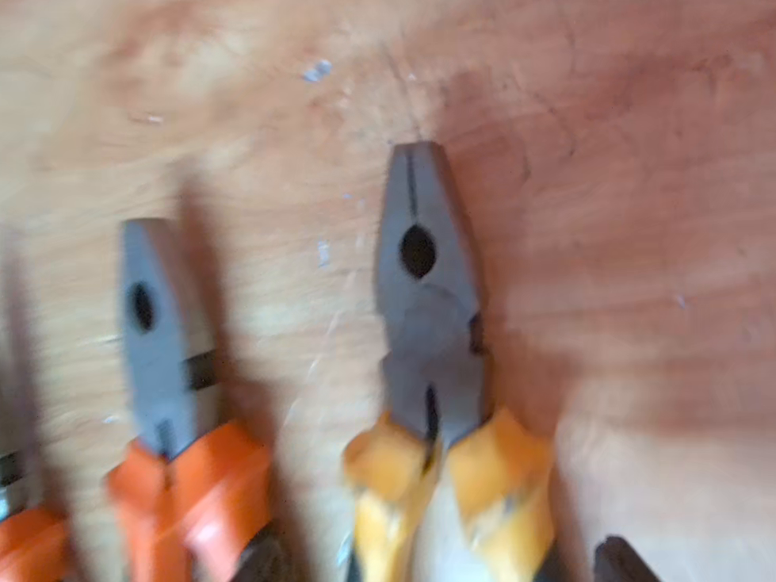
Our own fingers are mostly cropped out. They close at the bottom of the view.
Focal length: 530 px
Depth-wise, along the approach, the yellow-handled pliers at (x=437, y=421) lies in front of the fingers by 2.7 cm.
